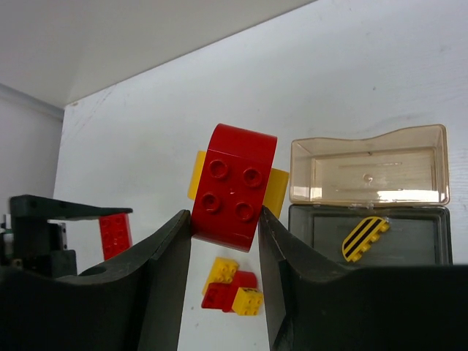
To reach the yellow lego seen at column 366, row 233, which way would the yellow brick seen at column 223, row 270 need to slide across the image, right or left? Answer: Right
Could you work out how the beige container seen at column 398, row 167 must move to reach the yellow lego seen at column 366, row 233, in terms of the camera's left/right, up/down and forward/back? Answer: 0.049 m left / 0.076 m down / 0.022 m back
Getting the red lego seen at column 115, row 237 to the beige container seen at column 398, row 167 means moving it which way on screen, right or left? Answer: Right
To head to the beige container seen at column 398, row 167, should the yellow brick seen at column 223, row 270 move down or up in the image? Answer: Up
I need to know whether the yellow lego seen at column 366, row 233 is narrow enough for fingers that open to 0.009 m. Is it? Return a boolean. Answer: False
